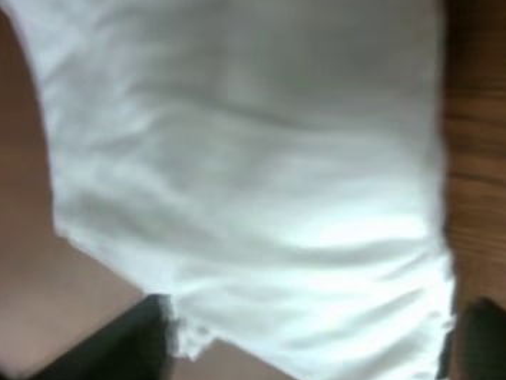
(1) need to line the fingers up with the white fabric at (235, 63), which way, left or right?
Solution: left
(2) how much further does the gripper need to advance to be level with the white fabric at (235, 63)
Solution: 2.8 in
